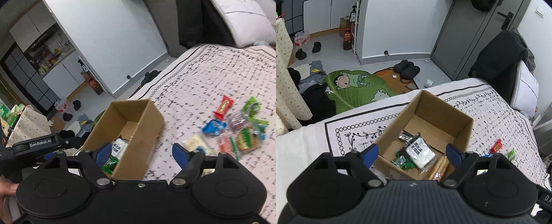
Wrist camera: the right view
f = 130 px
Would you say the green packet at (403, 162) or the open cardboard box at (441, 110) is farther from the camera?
the open cardboard box

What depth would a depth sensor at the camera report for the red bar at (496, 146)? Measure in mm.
361 millimetres

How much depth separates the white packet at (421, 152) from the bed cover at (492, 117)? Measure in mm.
185 millimetres

